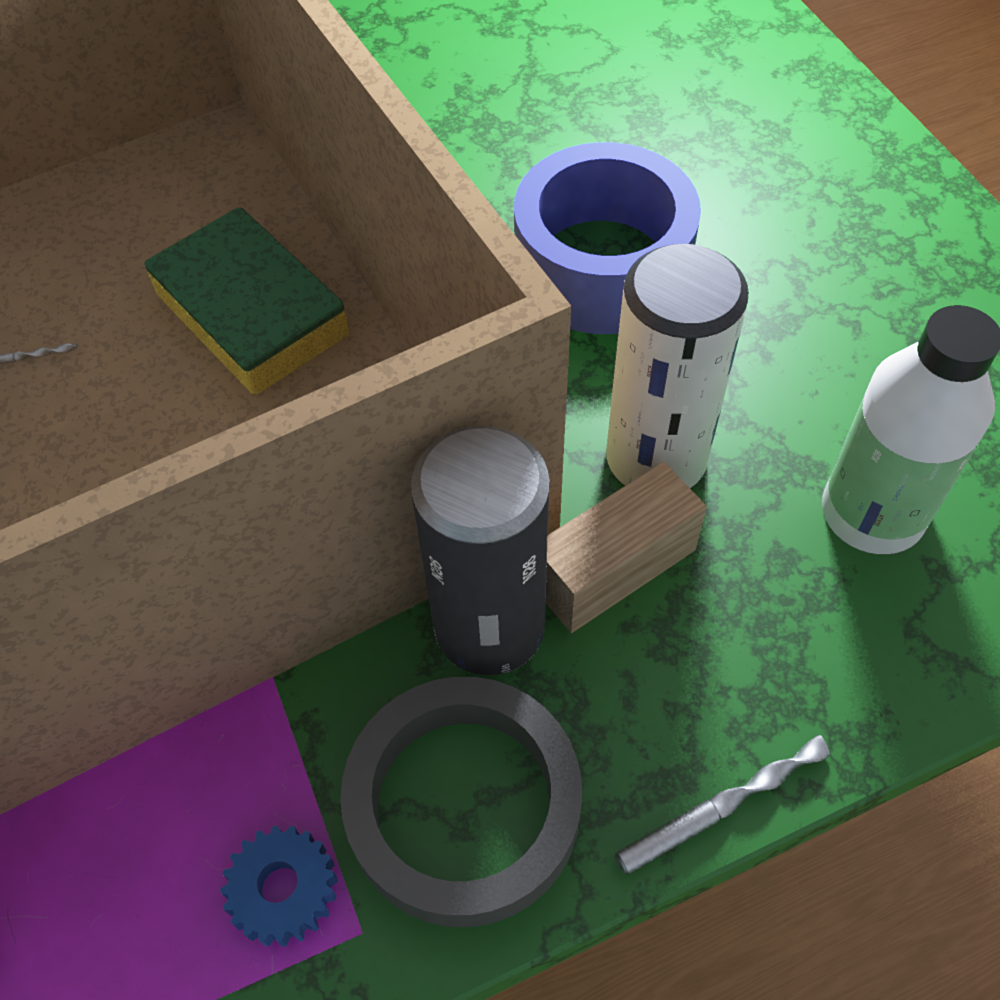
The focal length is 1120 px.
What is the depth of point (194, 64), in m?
0.70
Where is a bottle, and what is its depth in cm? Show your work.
Position in the image: (914, 433)
Edge pixels: (863, 397), (968, 459)
Size in pixels = sqrt((968 - 863)**2 + (459 - 397)**2) = 122 px
Physical size ~ 5.2 cm
Distance = focal length * physical size / size in pixels = 1120 * 5.2 / 122 = 47.7 cm
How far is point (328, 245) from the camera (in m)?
0.67
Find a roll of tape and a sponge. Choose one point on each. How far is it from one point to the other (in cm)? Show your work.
Roll of tape: pixel (433, 715), depth ~ 49.7 cm
Sponge: pixel (248, 299), depth ~ 61.2 cm
Difference in the image plane ~ 23.3 cm
Depth difference = 61.2 - 49.7 = 11.5 cm
Straight-line distance = sqrt(difference in the image plane**2 + depth difference**2) = sqrt(23.3**2 + 11.5**2) = 26.0 cm
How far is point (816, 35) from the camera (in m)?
0.77
